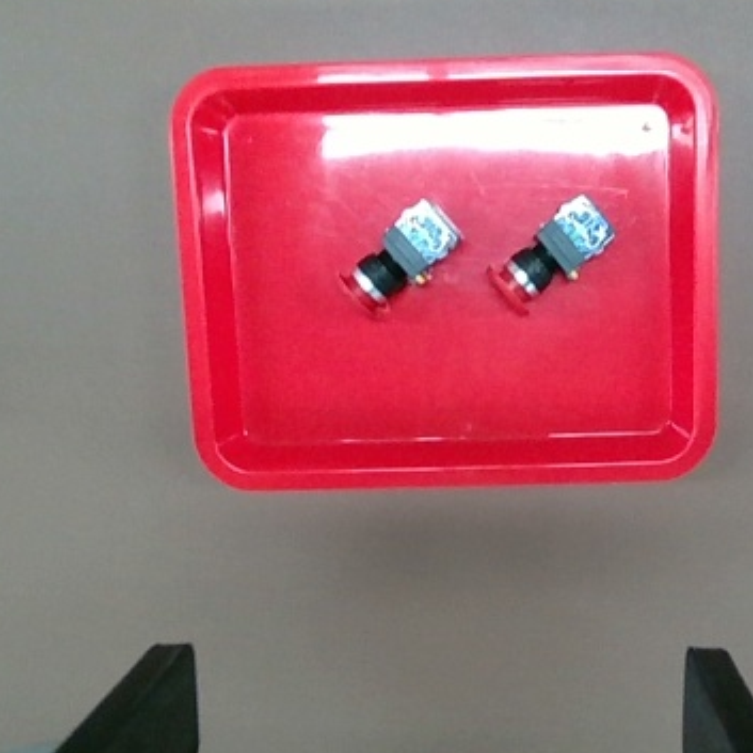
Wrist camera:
Is the gripper currently to the right of the red tray at (301, 161), so that it must move left? Write 1 for yes and 0 for no.
=> 1
Distance from the jaw tips to the red tray at (301, 161) along the approach axis? Roughly is fine.
=> Estimated 38 centimeters.
